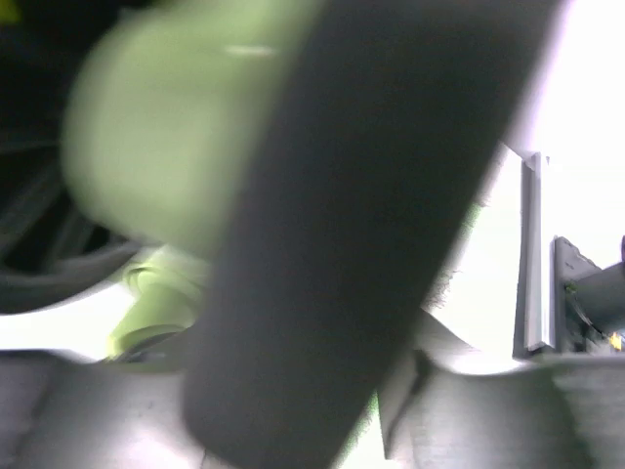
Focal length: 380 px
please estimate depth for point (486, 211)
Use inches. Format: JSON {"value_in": 16.9}
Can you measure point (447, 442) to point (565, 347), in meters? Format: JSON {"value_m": 0.362}
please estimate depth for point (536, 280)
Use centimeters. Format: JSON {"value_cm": 39.4}
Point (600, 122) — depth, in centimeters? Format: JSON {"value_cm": 55.7}
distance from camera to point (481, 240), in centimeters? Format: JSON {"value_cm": 39.0}
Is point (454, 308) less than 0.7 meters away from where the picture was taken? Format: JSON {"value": true}
